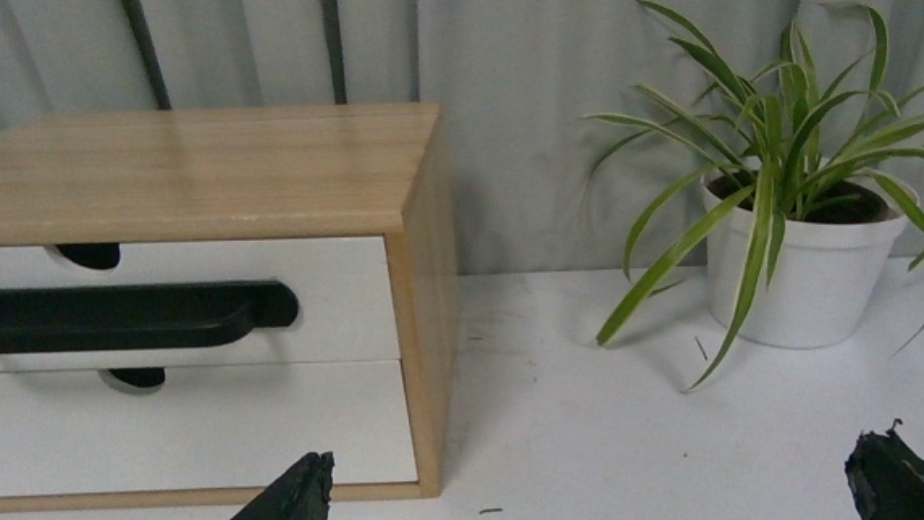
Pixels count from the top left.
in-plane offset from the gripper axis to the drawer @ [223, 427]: left 19 cm / down 19 cm
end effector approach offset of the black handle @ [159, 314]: 21 cm
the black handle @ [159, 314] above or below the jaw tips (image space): above
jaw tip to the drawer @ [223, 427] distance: 36 cm
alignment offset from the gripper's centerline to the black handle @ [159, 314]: left 19 cm / down 10 cm
